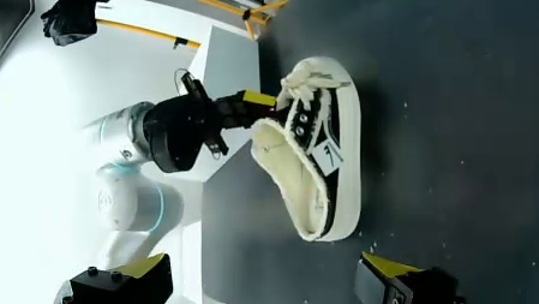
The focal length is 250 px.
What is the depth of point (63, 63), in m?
1.337
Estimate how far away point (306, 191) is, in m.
0.310
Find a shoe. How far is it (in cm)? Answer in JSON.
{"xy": [305, 145], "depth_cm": 27.0}
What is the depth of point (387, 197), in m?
0.254
